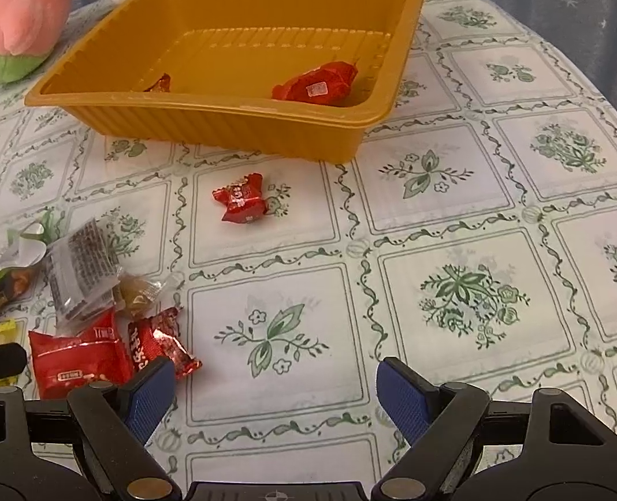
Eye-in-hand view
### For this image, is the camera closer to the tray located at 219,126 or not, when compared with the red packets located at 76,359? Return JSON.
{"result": false}

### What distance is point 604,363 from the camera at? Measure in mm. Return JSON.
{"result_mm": 166}

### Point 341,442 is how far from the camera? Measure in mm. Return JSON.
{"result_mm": 171}

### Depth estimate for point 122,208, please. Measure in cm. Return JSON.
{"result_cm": 27.3}

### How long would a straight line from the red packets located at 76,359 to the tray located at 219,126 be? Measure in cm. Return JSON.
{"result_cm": 15.8}

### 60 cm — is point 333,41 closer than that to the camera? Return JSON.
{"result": true}

